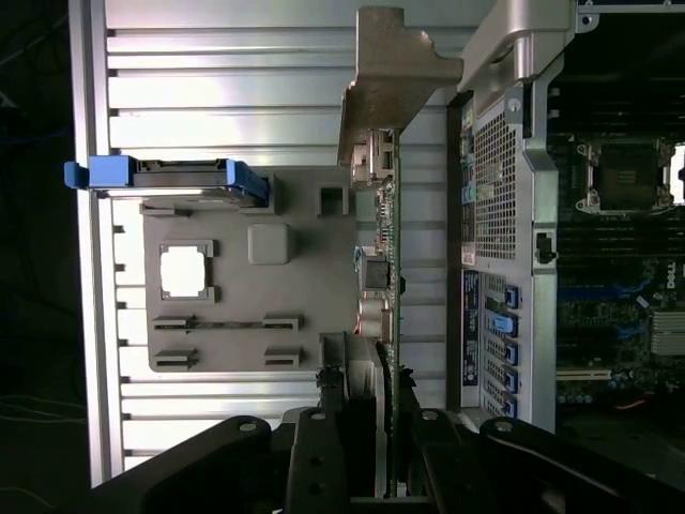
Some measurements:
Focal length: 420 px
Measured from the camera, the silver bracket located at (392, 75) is 0.100 metres away.
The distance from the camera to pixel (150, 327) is 0.413 metres.
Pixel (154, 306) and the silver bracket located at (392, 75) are 0.401 metres apart.
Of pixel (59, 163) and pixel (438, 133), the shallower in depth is pixel (438, 133).
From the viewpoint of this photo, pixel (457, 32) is 0.422 metres away.
